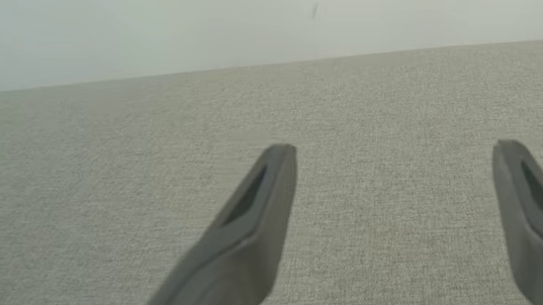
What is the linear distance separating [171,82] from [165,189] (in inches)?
7.34

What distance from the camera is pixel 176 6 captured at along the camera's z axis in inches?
26.53

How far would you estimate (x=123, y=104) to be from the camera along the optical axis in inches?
17.96

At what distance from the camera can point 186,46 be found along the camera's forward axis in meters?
0.699

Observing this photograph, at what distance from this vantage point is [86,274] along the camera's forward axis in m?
0.277

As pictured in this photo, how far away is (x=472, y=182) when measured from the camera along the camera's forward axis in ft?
0.833

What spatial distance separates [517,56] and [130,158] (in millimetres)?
303

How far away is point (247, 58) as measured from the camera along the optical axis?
2.245ft

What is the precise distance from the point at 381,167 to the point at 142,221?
13.4cm

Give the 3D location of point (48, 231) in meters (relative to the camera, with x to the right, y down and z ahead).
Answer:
(-0.119, 0.043, 0.315)

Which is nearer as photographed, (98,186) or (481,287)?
(481,287)

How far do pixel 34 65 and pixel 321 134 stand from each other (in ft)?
1.855

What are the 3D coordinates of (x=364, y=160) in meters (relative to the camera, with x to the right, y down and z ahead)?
(0.055, 0.004, 0.295)

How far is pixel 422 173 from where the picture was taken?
271mm

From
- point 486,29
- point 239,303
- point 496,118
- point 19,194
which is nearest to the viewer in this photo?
point 239,303

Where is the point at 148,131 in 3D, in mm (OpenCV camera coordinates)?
(-85, -15, 396)

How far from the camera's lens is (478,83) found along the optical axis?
0.345m

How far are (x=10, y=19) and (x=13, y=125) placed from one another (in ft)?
1.124

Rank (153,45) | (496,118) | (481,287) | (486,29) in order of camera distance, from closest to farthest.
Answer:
(481,287), (496,118), (486,29), (153,45)

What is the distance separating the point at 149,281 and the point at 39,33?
0.581 metres

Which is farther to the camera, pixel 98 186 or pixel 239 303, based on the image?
pixel 98 186

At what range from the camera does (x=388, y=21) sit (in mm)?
604
